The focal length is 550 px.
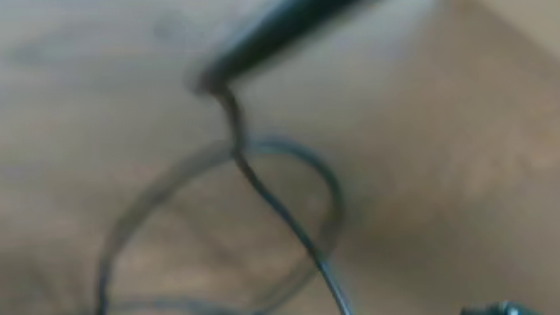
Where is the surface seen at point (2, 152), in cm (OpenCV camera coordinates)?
(-18.0, -0.3, 33.5)

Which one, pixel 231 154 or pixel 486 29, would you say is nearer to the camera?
pixel 231 154

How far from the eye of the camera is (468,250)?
44.8 cm

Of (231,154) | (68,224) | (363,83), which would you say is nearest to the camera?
(68,224)

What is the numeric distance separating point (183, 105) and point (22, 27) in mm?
148

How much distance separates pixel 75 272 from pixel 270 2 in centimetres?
41.3

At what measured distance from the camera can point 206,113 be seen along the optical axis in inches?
17.37

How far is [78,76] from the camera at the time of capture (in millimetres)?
412

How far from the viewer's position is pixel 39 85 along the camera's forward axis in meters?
0.39

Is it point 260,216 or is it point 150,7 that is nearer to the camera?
point 260,216

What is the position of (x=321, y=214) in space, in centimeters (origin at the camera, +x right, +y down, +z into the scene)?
(2.8, 4.2, 41.1)

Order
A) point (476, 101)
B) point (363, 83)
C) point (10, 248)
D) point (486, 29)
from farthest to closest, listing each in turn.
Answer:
point (486, 29) > point (476, 101) > point (363, 83) > point (10, 248)

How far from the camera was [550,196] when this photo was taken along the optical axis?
0.55m

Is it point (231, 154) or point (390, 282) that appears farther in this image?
point (231, 154)

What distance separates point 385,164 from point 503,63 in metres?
0.34

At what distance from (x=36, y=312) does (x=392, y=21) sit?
1.854ft

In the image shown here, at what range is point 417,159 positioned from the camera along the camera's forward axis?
20.10 inches

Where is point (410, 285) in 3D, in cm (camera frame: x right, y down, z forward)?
(8.9, 8.9, 39.7)

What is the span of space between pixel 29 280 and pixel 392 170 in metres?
0.31

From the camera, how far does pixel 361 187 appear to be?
451 millimetres

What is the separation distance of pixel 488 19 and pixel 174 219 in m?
0.65

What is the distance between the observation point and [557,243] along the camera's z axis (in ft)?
1.64

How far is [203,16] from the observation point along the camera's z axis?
1.787 feet
